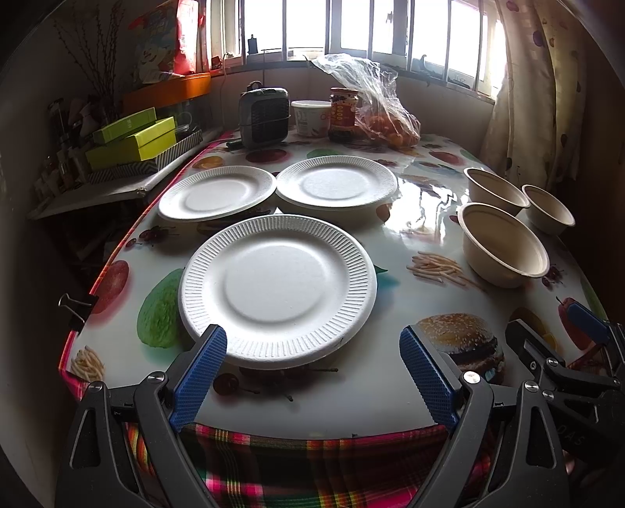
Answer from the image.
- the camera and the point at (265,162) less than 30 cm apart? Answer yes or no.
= no
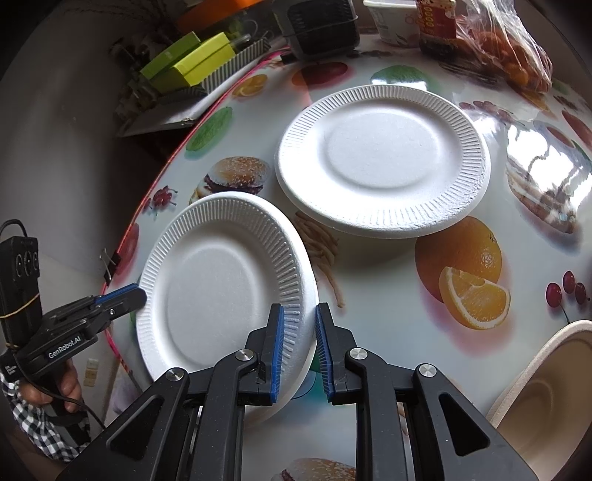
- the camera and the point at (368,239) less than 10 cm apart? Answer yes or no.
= no
